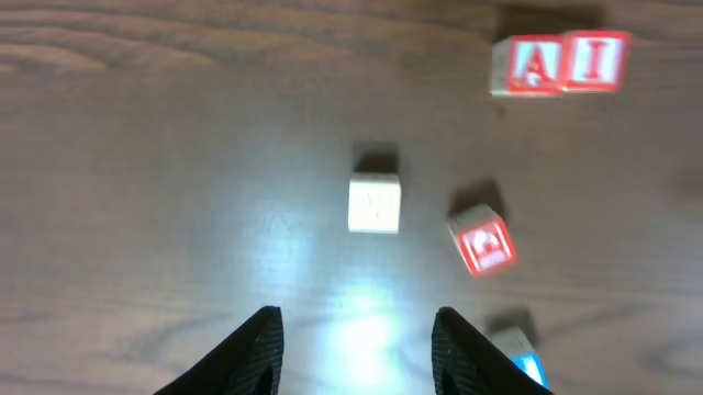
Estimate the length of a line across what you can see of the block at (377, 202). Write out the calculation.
Actual size ~ 3.0 cm
Edges: (349, 201), (399, 203)
Size in the image = sqrt((399 - 349)**2 + (203 - 201)**2) = 50 px
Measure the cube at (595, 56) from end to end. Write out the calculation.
Actual size ~ 3.1 cm
Edges: (592, 92), (598, 30)
Size in the image = sqrt((598 - 592)**2 + (92 - 30)**2) = 62 px
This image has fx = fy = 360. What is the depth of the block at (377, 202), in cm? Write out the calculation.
Distance = focal length * actual size / size in the image = 360 * 3.0 / 50 = 21.6 cm
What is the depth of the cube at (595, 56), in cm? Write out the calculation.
Distance = focal length * actual size / size in the image = 360 * 3.1 / 62 = 18.0 cm
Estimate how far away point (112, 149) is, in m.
0.243
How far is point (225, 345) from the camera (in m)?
0.070
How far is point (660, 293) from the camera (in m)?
0.255
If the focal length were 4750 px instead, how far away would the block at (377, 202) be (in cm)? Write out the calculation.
Distance = focal length * actual size / size in the image = 4750 * 3.0 / 50 = 285.0 cm
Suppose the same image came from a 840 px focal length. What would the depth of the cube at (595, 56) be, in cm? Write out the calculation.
Distance = focal length * actual size / size in the image = 840 * 3.1 / 62 = 42.0 cm
